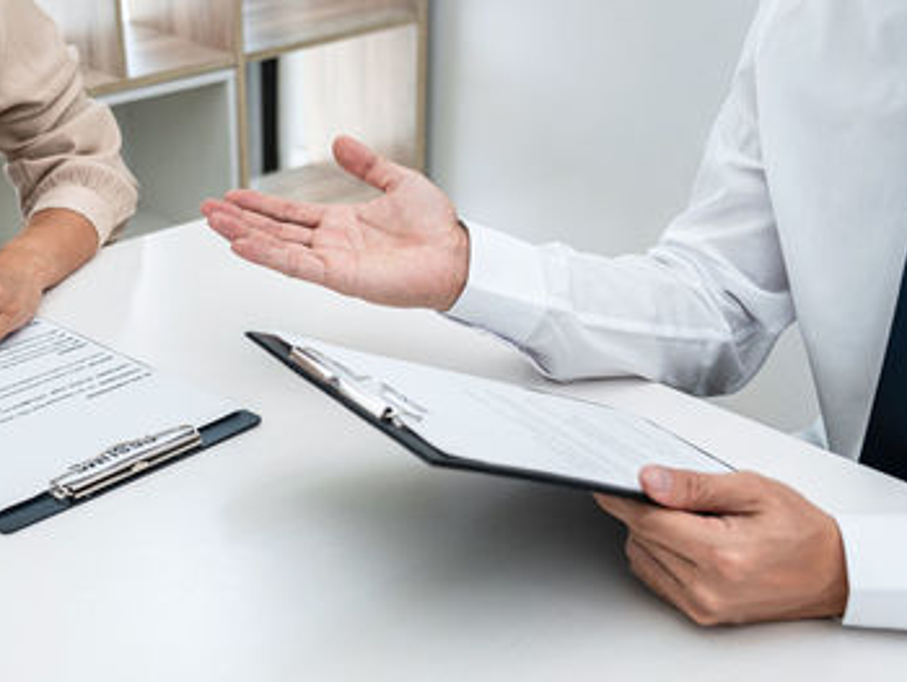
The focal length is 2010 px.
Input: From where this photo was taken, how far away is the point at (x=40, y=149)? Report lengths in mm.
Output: 1679mm.
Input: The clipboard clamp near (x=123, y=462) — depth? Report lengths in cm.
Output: Around 118.1cm.
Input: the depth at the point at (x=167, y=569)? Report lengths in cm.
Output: Roughly 109.6cm.
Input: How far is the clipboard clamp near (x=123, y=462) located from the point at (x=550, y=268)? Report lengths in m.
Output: Around 0.333m, point to point.
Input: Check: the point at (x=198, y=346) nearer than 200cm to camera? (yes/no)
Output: Yes
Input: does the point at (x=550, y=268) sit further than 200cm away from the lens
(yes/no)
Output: No
